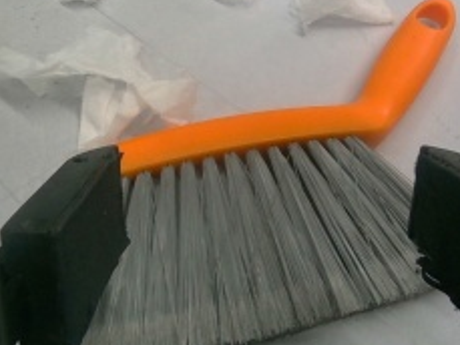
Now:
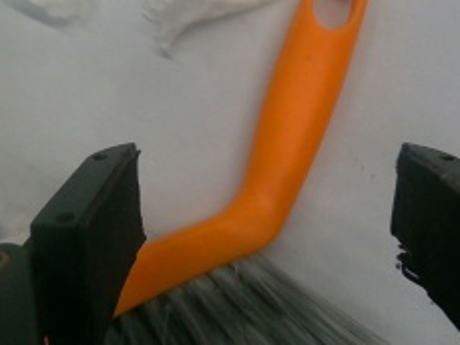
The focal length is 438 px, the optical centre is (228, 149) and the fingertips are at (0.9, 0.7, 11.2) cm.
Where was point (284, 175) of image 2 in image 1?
[395, 99]
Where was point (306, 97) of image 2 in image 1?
[410, 58]
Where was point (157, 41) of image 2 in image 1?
[296, 26]
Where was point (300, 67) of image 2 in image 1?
[406, 43]
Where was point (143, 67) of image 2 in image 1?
[282, 37]
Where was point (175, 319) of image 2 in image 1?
[293, 163]
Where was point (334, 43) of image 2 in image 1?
[433, 36]
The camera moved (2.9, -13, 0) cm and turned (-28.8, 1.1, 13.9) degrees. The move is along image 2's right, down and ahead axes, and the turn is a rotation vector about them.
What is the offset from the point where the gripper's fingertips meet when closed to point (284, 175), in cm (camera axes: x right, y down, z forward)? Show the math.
Match in image 1: (395, 99)
Lens distortion: small
With the camera's turn undone = (395, 99) rotated by (28.8, -1.1, -13.9) degrees = (373, -210)
Disparity in y = -210 - 175 = -385 px
Pixels from centre = -210 - 149 = -359 px
Depth = (focal length * move down - pixels from centre * move ahead) / disparity = (438 * (-13) - (-359) * 0) / (-385) = (-5694 - 0) / (-385) = -5694 / (-385) = 14.8 cm
Right of the camera = (x - centre x) * depth / focal length = (284 - 228) * 14.8 / 438 = 1.9 cm
Down from the camera = (y - centre y) * depth / focal length = (175 - 149) * 14.8 / 438 = 0.9 cm
Offset = (right, down, depth) - fingertips = (1.9, 0.9, 14.8) - (0.9, 0.7, 11.2) = (1.0, 0.2, 3.6) cm
If I closed now, would that point be between the fingertips? no
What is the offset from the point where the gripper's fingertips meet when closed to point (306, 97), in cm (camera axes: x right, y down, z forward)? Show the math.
Match in image 1: (410, 58)
Lens distortion: small
With the camera's turn undone = (410, 58) rotated by (28.8, -1.1, -13.9) degrees = (389, -282)
Disparity in y = -282 - 97 = -379 px
Pixels from centre = -282 - 149 = -431 px
Depth = (focal length * move down - pixels from centre * move ahead) / disparity = (438 * (-13) - (-431) * 0) / (-379) = (-5694 - 0) / (-379) = -5694 / (-379) = 15.0 cm
Right of the camera = (x - centre x) * depth / focal length = (306 - 228) * 15.0 / 438 = 2.7 cm
Down from the camera = (y - centre y) * depth / focal length = (97 - 149) * 15.0 / 438 = -1.8 cm
Offset = (right, down, depth) - fingertips = (2.7, -1.8, 15.0) - (0.9, 0.7, 11.2) = (1.8, -2.5, 3.8) cm
If I closed now, would that point be between the fingertips? no
